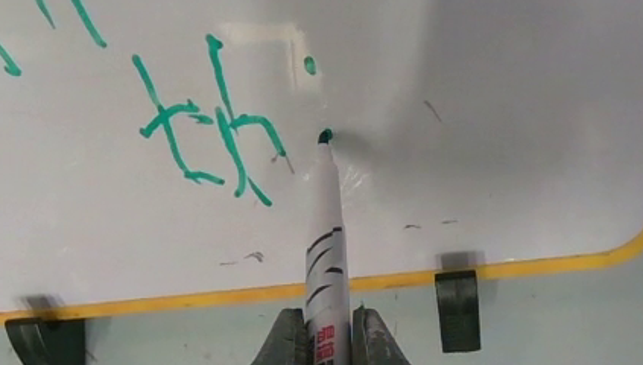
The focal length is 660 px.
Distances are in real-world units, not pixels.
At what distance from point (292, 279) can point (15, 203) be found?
95 mm

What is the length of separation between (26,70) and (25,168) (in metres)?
0.034

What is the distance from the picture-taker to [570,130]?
0.186m

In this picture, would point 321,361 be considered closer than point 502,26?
Yes

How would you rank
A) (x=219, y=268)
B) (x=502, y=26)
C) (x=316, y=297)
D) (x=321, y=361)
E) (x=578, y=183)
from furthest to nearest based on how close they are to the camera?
(x=219, y=268), (x=578, y=183), (x=502, y=26), (x=316, y=297), (x=321, y=361)

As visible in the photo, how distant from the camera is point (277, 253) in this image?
0.220m

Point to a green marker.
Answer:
[323,254]

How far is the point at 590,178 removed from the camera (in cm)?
19.3

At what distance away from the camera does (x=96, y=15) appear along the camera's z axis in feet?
0.595

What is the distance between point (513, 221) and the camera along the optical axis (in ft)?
0.667

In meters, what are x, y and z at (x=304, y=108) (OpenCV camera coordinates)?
(-0.005, -0.021, 0.191)

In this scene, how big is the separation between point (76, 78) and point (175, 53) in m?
0.031

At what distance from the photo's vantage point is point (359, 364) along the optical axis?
10.4 centimetres

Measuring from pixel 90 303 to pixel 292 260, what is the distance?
7.8 centimetres

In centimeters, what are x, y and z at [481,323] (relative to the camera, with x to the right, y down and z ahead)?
(5.8, 5.1, 23.1)

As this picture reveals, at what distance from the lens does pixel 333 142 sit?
19.6cm

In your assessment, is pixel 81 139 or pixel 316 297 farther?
pixel 81 139

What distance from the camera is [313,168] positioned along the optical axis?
0.200 meters
